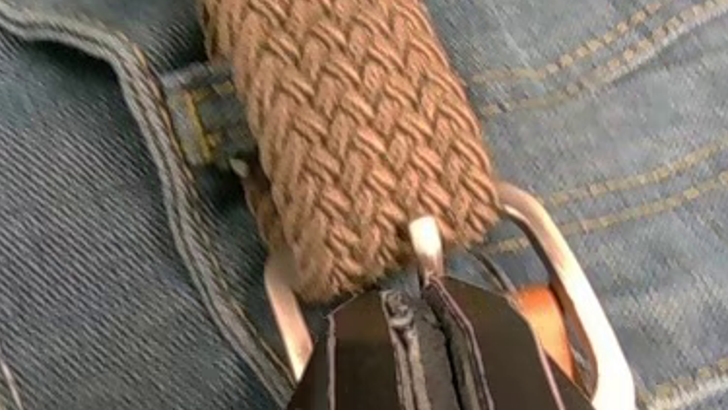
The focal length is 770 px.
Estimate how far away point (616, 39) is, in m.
0.168
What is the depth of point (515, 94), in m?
0.153
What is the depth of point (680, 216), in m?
0.146
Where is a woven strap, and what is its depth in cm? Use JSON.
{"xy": [364, 127], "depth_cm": 9.7}
